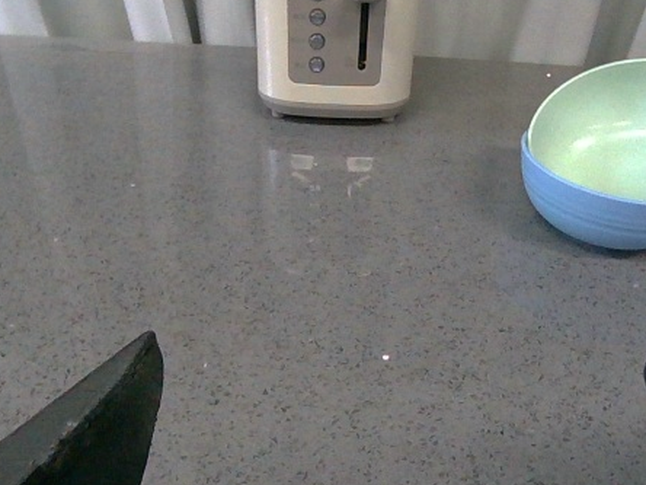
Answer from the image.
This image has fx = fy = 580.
### Please tell me the depth of the spot at column 111, row 72 as seen from the camera.
(A) 137 centimeters
(B) 71 centimeters
(B)

### What is the depth value of the spot at column 38, row 73?
(A) 70 centimeters
(B) 39 centimeters
(A)

### i need the depth for the spot at column 149, row 268
(A) 165 centimeters
(B) 38 centimeters
(C) 80 centimeters
(D) 18 centimeters
(B)

### How far does the camera sit from the spot at column 120, row 91?
(A) 93 centimeters
(B) 65 centimeters
(C) 189 centimeters
(D) 133 centimeters
(B)

### I'd like to know the distance between the spot at column 277, row 70 and the spot at column 111, row 72.
(A) 91 centimeters
(B) 27 centimeters
(C) 49 centimeters
(D) 14 centimeters
(B)

### How far does the spot at column 99, row 171 lie from the point of view of this shot?
(A) 50 centimeters
(B) 87 centimeters
(C) 152 centimeters
(D) 267 centimeters
(A)

### How far is the spot at column 280, row 459 from me, looking through this camera?
(A) 3 centimeters
(B) 6 centimeters
(C) 13 centimeters
(D) 27 centimeters
(D)

